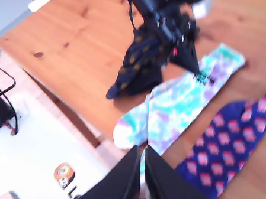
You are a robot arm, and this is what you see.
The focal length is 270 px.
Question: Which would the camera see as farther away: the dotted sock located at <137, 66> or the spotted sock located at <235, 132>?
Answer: dotted sock

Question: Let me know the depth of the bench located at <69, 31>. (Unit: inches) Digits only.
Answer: 31.0

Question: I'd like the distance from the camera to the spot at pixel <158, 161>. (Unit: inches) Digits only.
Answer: 4.3

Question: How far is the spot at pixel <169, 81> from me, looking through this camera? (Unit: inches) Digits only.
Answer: 22.2

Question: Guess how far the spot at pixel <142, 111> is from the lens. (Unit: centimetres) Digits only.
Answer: 49.5

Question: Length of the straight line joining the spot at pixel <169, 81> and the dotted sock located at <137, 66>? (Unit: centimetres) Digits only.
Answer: 8.0

